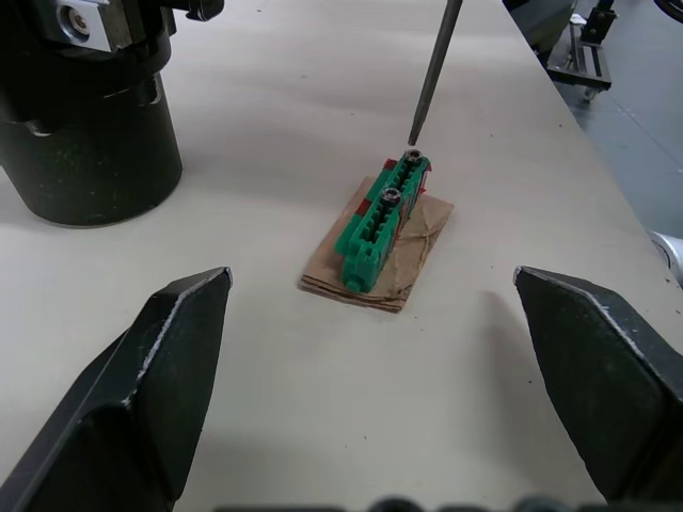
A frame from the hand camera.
21 cm: is point (379, 396) farther than that from the camera? Format: JSON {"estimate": false}
Tell me the distance from the viewpoint to the small green block seen at (383, 221). (in centimeters) No need to be exact. Format: JSON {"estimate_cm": 11}
How far away does point (285, 310) sit from the point where this was shot, in centimeters? No need to be exact. Format: JSON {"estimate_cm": 10}
How much distance separates the camera from point (333, 466), in centimeters? No need to be exact. Format: JSON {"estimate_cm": 8}
How far does the camera sit from point (16, 227), in centimeters? No need to be exact. Format: JSON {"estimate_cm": 11}
